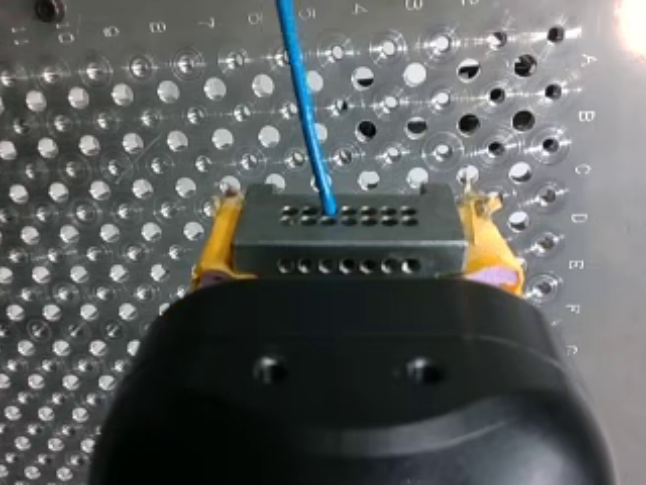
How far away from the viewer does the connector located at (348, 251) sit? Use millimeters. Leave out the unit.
111
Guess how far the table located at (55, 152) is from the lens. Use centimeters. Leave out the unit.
26.9
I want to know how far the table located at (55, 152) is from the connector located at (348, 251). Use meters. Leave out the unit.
0.204
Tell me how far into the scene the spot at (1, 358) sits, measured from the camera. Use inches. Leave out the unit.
12.4
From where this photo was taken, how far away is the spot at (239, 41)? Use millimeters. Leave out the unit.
239
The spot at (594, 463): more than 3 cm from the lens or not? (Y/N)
Y
